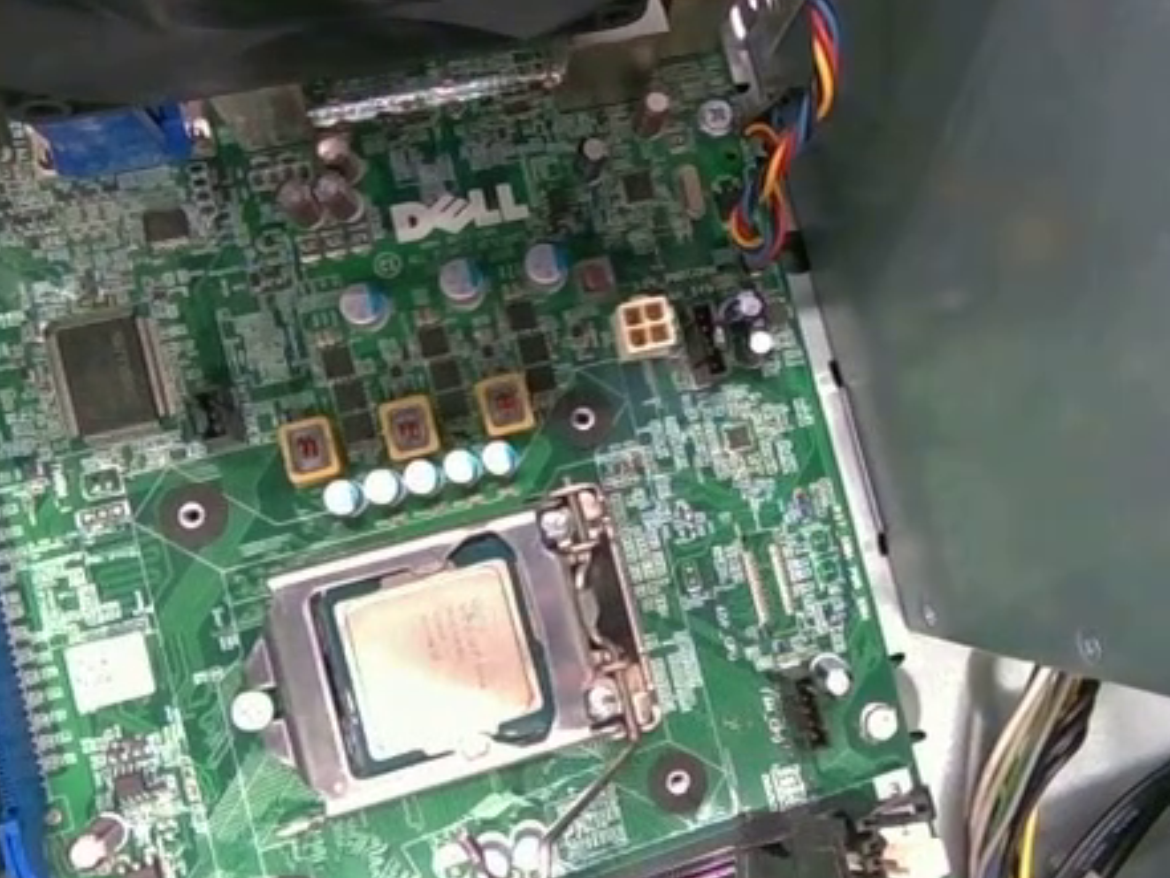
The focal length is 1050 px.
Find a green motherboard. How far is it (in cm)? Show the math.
Position in the image: (370, 685)
Endpoints: (2, 606), (827, 430)
Size in the image = √((827 - 2)² + (606 - 430)²) = 844 px
Real size ≈ 15.9 cm
Depth = focal length × real size / size in the image = 1050 × 15.9 / 844 = 19.8 cm
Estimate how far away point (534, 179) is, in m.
0.215
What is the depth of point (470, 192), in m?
0.212
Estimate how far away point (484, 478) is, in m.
0.206
